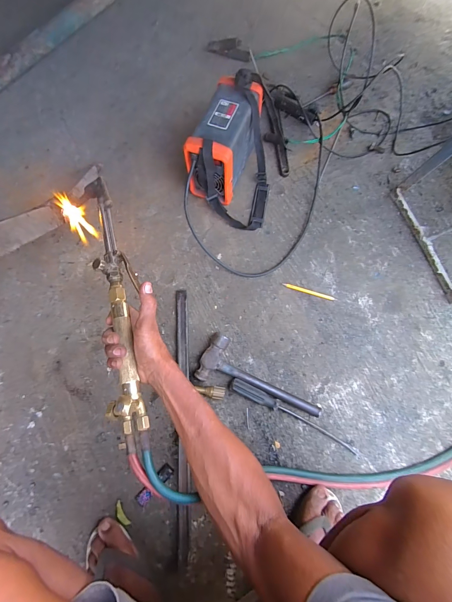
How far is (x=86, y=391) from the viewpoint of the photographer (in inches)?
23.91

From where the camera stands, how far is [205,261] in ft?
2.276

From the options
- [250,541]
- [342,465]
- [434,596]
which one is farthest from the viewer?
[342,465]

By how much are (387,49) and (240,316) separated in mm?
963

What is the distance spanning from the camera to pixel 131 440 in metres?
0.400

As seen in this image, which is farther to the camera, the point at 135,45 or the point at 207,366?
the point at 135,45

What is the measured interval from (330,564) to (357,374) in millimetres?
409

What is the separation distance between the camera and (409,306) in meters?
0.654

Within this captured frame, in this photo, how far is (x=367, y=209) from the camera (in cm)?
72.5

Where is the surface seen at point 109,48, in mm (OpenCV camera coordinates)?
(-378, -820, 921)

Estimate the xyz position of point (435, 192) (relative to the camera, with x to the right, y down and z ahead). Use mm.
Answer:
(537, -277, 727)

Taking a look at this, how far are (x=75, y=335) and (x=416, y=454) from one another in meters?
0.766

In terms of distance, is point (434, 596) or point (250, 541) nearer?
point (434, 596)

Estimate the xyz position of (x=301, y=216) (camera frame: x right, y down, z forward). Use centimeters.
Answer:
(19.1, -21.4, 71.7)

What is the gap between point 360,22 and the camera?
0.863 meters

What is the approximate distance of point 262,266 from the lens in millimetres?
688

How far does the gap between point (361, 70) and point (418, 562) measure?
1.148 m

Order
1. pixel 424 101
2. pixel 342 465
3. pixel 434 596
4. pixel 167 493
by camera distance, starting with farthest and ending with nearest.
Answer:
pixel 424 101
pixel 342 465
pixel 167 493
pixel 434 596

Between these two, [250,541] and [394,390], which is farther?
[394,390]

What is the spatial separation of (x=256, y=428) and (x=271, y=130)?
77.3 centimetres

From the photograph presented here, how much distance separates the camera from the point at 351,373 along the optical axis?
61.5 cm

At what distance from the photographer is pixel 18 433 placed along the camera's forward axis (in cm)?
58.0

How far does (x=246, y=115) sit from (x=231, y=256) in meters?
0.311
